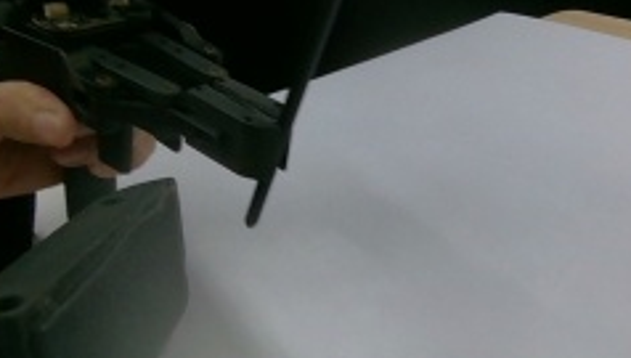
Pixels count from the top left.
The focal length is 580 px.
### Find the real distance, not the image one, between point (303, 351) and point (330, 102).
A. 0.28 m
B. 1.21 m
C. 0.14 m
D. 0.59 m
A

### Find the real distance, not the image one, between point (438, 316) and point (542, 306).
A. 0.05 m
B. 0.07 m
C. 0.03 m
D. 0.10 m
A

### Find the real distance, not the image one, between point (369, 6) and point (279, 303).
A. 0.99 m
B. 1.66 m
A

